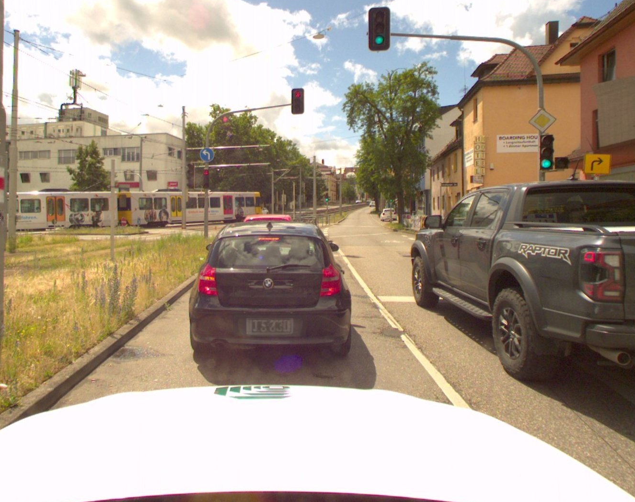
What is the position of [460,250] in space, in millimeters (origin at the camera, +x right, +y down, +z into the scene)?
(1703, -25, 6160)

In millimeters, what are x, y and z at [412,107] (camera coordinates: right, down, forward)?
(6900, -10806, 36140)

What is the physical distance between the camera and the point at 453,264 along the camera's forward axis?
21.5ft

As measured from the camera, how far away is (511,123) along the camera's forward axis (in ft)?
90.3

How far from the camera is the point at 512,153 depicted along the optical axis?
27680 mm

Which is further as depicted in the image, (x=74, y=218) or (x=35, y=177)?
(x=35, y=177)

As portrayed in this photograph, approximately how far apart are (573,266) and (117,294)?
5.37 metres

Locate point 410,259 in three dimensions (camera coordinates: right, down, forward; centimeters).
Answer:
(274, 20, 1521)

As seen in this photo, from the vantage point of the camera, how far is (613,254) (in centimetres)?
338

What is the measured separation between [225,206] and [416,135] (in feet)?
71.7

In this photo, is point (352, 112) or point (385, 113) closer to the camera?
point (352, 112)

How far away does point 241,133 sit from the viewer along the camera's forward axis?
238ft

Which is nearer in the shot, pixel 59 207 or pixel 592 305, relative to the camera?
pixel 592 305

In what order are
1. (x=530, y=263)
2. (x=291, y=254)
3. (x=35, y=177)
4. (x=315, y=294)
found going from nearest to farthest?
(x=530, y=263) < (x=315, y=294) < (x=291, y=254) < (x=35, y=177)

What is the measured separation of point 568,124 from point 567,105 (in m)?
1.06

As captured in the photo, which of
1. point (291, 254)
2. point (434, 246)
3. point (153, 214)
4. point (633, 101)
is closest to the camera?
point (291, 254)

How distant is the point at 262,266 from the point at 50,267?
843 cm

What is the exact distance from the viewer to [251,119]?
75.7 metres

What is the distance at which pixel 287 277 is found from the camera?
4.49m

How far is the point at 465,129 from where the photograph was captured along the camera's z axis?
3228cm

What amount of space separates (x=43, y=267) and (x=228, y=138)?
205 feet

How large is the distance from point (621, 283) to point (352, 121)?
36205mm

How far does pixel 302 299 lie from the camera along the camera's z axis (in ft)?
15.1
